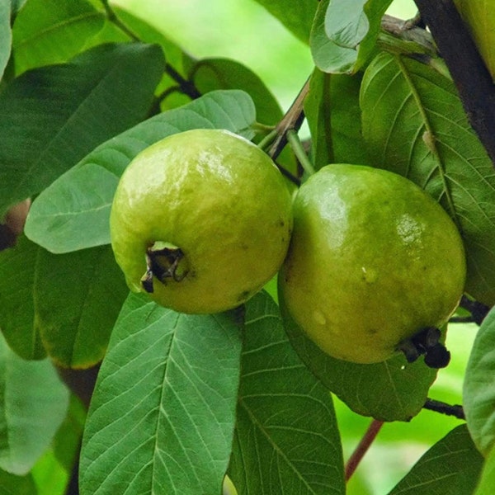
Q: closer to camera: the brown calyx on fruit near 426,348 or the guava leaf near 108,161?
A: The brown calyx on fruit is closest.
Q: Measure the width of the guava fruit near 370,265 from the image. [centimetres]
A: That'd be about 6.2cm.
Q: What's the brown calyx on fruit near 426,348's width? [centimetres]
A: Somewhere near 1.6cm.
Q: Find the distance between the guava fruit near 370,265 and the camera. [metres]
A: Looks like 0.443m.
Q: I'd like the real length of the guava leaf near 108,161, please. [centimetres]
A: I'd guess 9.9cm.
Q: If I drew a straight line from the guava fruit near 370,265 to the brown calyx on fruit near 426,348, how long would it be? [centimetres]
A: Somewhere around 3.5cm.
